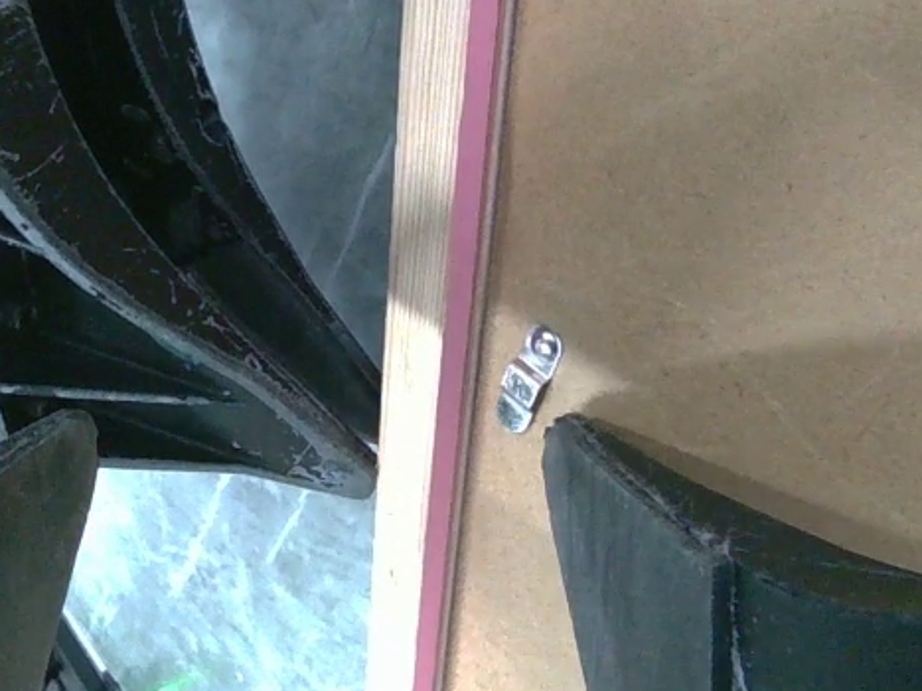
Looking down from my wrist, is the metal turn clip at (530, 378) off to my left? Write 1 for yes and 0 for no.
0
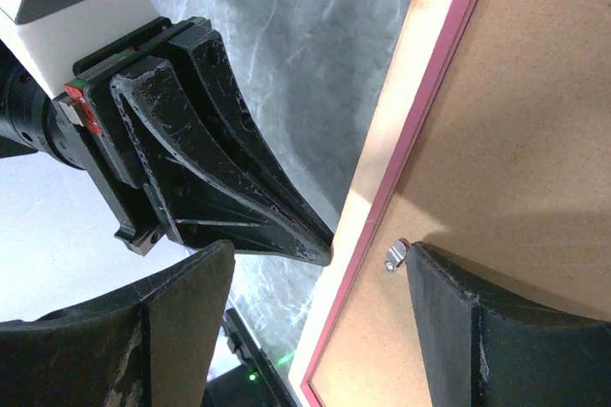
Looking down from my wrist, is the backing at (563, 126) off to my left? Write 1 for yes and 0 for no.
0
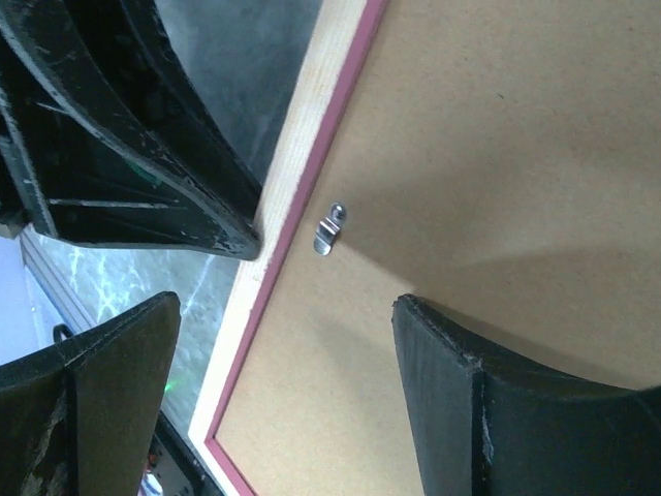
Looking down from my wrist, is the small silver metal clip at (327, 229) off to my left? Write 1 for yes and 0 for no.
0
